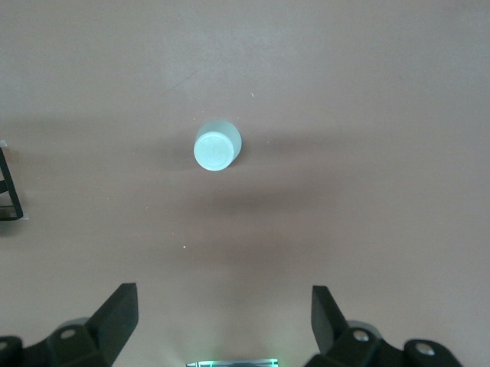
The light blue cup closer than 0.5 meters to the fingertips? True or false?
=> true
